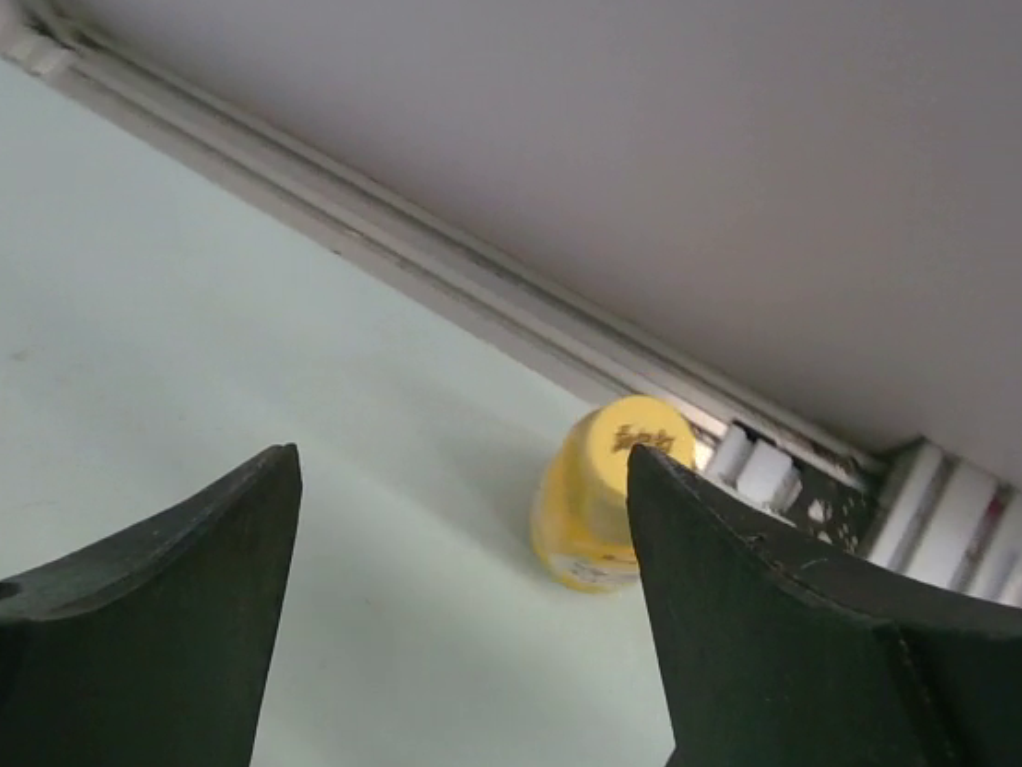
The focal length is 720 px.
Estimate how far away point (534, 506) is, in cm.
40.7
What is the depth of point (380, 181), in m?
0.516
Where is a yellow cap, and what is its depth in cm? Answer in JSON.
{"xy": [633, 421], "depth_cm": 20.4}
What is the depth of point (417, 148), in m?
0.449
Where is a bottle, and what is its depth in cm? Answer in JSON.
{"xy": [580, 528], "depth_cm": 24.3}
